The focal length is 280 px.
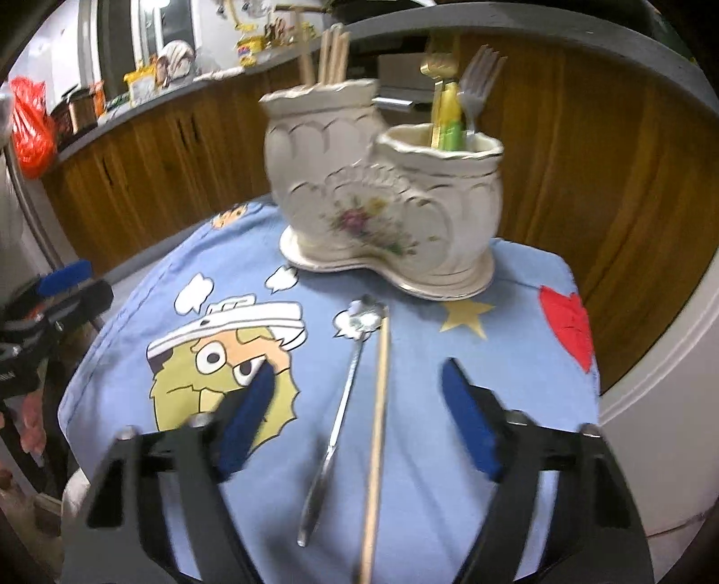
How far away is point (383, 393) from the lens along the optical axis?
159 millimetres

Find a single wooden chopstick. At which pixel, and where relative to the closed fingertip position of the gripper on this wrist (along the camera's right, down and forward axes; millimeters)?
(380, 422), offset (13, 37, 17)

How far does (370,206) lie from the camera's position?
0.168 meters

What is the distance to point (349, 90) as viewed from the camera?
13.1 cm

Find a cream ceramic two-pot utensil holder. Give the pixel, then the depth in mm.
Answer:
(387, 202), 158 mm

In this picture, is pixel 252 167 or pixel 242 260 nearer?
pixel 242 260

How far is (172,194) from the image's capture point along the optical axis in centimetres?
102.7

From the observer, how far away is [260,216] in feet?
0.997

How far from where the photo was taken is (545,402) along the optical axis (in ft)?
0.459

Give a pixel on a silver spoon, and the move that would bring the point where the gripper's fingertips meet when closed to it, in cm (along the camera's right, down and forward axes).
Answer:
(346, 395), offset (-0.7, 2.5, 3.3)

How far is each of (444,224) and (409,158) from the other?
0.042 meters

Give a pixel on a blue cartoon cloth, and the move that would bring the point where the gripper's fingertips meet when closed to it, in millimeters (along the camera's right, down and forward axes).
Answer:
(423,344), offset (45, -2, 54)

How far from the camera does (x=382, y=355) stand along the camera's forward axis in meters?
0.177

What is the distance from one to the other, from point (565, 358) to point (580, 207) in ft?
0.746

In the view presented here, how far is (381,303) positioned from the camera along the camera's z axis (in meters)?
0.210

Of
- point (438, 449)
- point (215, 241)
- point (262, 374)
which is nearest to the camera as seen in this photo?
point (262, 374)

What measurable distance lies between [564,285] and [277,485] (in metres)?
0.283

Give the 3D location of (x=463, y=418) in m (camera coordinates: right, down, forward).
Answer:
(0.038, 0.045, 0.087)

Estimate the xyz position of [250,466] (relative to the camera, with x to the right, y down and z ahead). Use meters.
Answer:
(-0.061, 0.099, 0.130)

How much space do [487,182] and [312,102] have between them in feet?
0.366

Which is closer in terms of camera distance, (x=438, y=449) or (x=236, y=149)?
(x=438, y=449)
